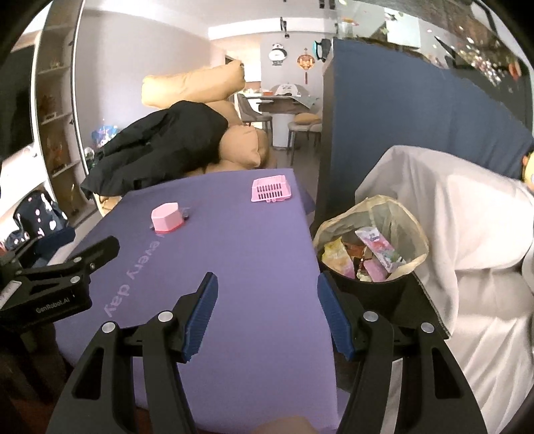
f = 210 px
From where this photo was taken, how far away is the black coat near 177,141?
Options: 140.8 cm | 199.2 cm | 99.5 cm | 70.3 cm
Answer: 70.3 cm
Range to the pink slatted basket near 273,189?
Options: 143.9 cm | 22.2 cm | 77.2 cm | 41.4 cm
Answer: 41.4 cm
